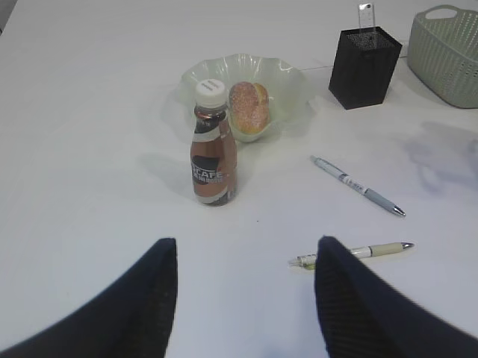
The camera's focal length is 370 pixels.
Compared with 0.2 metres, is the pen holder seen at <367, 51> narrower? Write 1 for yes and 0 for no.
1
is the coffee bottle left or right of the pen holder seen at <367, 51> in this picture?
Left.
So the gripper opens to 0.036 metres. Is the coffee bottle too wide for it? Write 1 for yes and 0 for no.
1
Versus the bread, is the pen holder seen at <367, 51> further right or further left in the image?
Right.
